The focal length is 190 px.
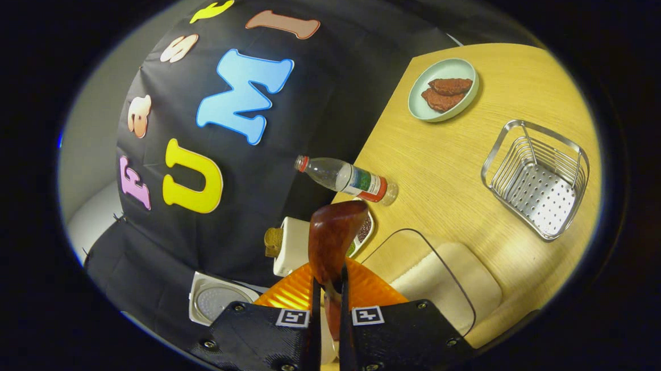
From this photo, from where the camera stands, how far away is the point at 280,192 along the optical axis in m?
0.666

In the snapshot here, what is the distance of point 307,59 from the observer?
1.540 feet

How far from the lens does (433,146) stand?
0.301m

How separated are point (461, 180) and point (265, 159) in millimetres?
581

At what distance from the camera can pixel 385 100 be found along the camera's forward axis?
553 mm

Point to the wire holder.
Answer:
[537,185]

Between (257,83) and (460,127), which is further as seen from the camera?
(257,83)

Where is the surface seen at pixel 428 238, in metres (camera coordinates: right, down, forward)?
(0.154, 0.095, 0.247)

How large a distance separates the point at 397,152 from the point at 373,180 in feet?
0.436

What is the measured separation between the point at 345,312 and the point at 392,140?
1.518 ft

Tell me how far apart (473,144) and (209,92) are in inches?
30.64

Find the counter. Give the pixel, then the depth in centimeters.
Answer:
(447,156), 26.4 centimeters

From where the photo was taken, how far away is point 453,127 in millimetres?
260

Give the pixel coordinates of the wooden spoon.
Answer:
[333, 241]

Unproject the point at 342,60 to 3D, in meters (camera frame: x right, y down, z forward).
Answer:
(0.041, -0.478, 0.482)

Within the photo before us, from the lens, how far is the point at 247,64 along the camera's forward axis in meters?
0.449

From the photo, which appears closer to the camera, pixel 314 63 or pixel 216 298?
pixel 216 298

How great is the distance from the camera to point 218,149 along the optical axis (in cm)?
57.1

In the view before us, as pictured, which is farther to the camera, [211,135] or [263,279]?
[263,279]

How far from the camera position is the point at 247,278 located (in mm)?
818

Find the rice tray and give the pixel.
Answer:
(447, 275)
